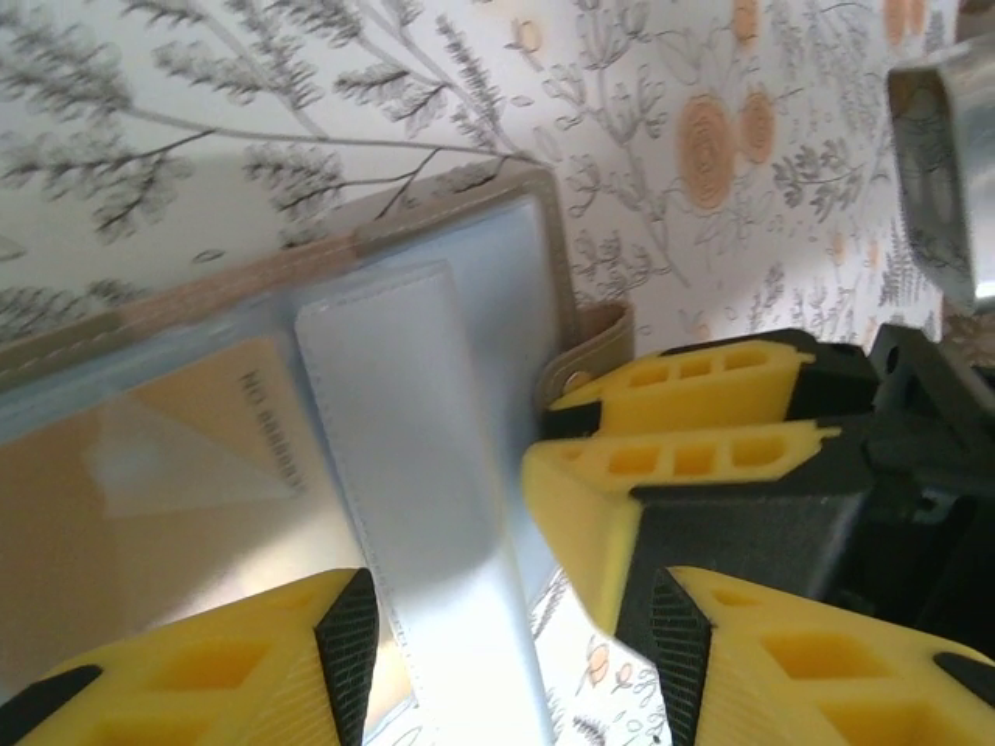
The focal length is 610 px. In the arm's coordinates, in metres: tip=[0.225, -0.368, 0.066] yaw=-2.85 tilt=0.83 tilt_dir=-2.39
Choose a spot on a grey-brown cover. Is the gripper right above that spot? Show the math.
Grey-brown cover: pixel (451, 210)
Spot straight below the gripper: (369, 527)
Error right in the picture ≈ 0.025 m
Error up in the picture ≈ 0.065 m
Picture right, in the arm's axes = (cos(yaw), sin(yaw)) = (cos(-2.85), sin(-2.85)) = (-0.958, -0.287)
Picture up, in the arm's axes = (-sin(yaw), cos(yaw)) = (0.287, -0.958)
Move = error right * picture right + error up * picture up = 0.025 * (-0.958, -0.287) + 0.065 * (0.287, -0.958) = (-0.005, -0.069) m
Goal = tip + move = (0.225, -0.368) + (-0.005, -0.069) = (0.220, -0.437) m
Distance to move = sqrt((-0.005)^2 + (-0.069)^2) = 0.069 m
Lined up (within 0.02 m)? 0.069 >= 0.02, so no
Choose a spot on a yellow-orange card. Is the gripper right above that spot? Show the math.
Yellow-orange card: pixel (171, 482)
Spot straight below the gripper: (369, 527)
Error right in the picture ≈ -0.036 m
Error up in the picture ≈ 0.017 m
Picture right, in the arm's axes = (cos(yaw), sin(yaw)) = (cos(-2.85), sin(-2.85)) = (-0.958, -0.287)
Picture up, in the arm's axes = (-sin(yaw), cos(yaw)) = (0.287, -0.958)
Move = error right * picture right + error up * picture up = -0.036 * (-0.958, -0.287) + 0.017 * (0.287, -0.958) = (0.039, -0.006) m
Goal = tip + move = (0.225, -0.368) + (0.039, -0.006) = (0.264, -0.374) m
Distance to move = sqrt(0.039^2 + (-0.006)^2) = 0.039 m
Lined up (within 0.02 m)? 0.039 >= 0.02, so no
